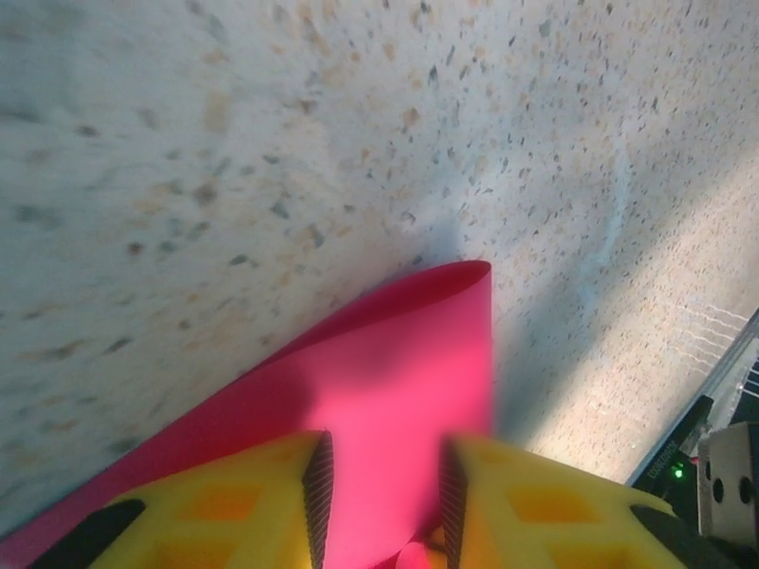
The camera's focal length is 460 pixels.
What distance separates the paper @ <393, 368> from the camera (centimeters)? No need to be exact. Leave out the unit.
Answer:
10
